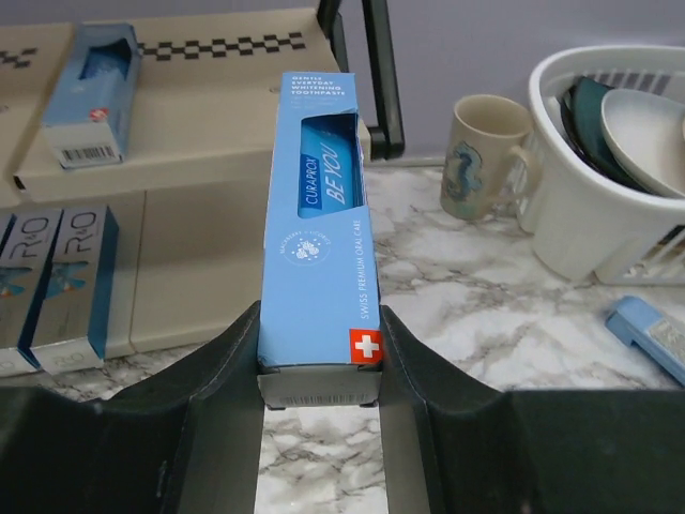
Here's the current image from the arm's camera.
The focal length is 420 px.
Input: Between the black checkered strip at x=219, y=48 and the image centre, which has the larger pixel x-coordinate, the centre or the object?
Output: the centre
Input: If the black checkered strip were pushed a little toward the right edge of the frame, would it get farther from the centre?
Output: no
